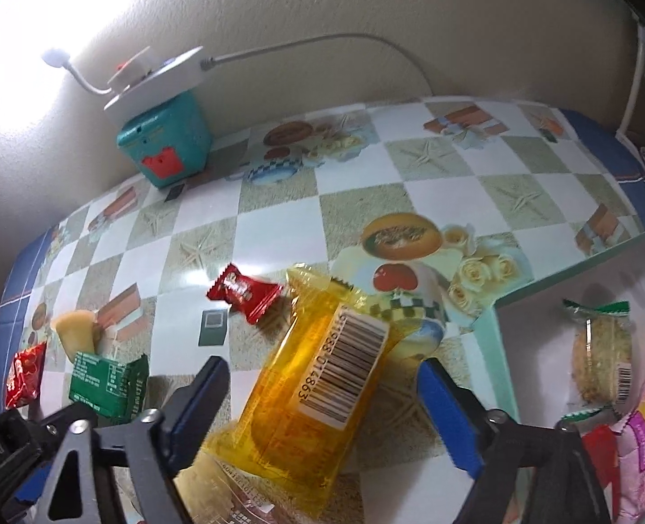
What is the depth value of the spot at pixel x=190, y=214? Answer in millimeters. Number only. 228
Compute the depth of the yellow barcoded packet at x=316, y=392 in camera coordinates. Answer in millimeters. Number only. 95
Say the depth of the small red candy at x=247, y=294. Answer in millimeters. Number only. 153
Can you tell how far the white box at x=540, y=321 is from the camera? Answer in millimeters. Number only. 123
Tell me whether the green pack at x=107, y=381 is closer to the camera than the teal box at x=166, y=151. yes
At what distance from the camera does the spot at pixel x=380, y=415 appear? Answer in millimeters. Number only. 119
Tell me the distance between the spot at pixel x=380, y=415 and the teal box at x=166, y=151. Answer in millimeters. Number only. 284
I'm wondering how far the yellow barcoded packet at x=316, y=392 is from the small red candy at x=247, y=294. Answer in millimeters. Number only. 77
